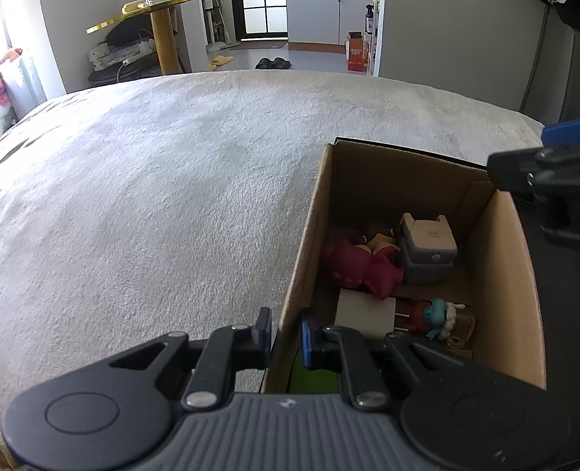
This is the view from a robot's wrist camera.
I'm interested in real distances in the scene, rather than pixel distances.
How much is the distance from pixel (510, 215) to pixel (448, 341)?
=> 0.102 m.
Please compare pixel (55, 309) and pixel (448, 341) and say which is nearer to the camera.
=> Pixel (448, 341).
Pixel (456, 150) is how far from the camera?
=> 0.382 m.
